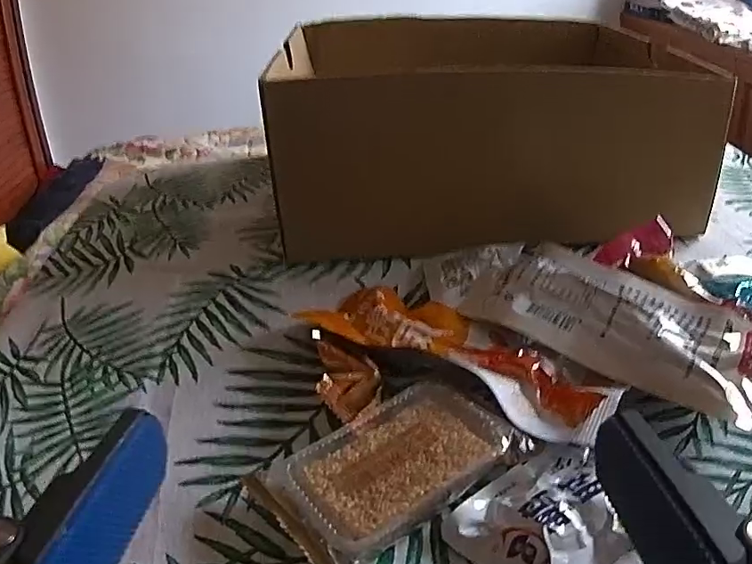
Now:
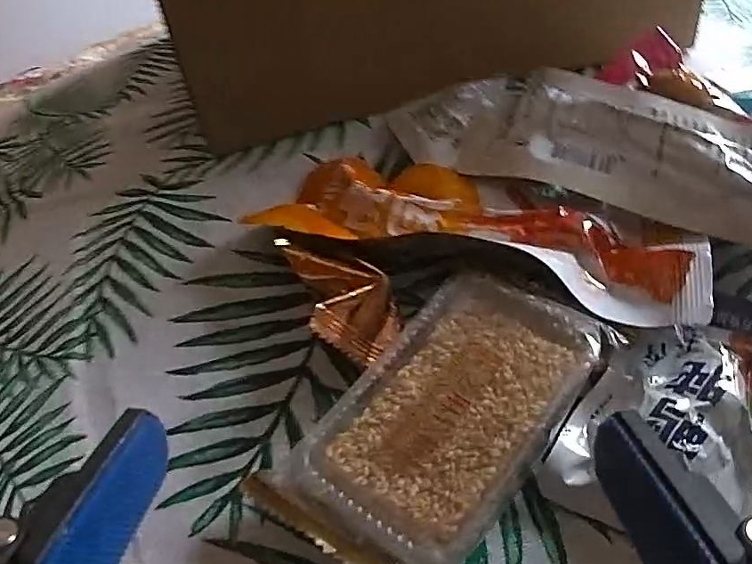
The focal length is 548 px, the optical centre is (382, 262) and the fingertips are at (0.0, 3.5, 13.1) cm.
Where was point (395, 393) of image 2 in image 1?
[360, 445]
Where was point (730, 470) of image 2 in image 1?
[587, 552]
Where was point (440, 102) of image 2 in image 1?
[463, 257]
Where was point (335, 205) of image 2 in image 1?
[362, 318]
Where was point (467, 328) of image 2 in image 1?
[422, 416]
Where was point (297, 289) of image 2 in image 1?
[319, 370]
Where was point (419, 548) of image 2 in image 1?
[340, 536]
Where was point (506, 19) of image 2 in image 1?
[533, 198]
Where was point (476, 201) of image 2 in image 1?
[463, 335]
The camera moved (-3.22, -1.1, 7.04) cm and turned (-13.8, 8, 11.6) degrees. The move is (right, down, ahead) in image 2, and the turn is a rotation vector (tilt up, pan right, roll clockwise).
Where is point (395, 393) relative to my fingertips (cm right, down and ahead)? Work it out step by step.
Match in image 1: (360, 445)
Lens distortion: small
Without the rotation = (360, 445) rotated by (13.8, -8, -11.6) degrees = (309, 317)
Parallax in x = 309 − 395 = -86 px
Pixels from centre = 309 − 382 = -73 px
Depth = (focal length × move right − pixels from centre × move ahead) / parallax = (548 × (-3.22) − (-73) × 7.04) / (-86) = (-1764.56 − (-513.92)) / (-86) = -1250.64 / (-86) = 14.5 cm
Right of the camera = (x − centre x) × depth / focal length = (395 − 382) × 14.5 / 548 = 0.3 cm
Down from the camera = (y − centre y) × depth / focal length = (393 − 262) × 14.5 / 548 = 3.5 cm
Offset = (right, down, depth) − fingertips = (0.3, 3.5, 14.5) − (0.0, 3.5, 13.1) = (0.3, 0.0, 1.4) cm
Between the fingers? maybe
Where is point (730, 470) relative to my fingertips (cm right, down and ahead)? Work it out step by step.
Match in image 1: (587, 552)
Lens distortion: too large to triangulate
Depth ≈ 11.7 cm
Right of the camera ≈ 9.3 cm
Down from the camera ≈ 5.5 cm
Offset = (right, down, depth) − fingertips = (9.3, 5.5, 11.7) − (0.0, 3.5, 13.1) = (9.3, 2.0, -1.4) cm
Between the fingers? no
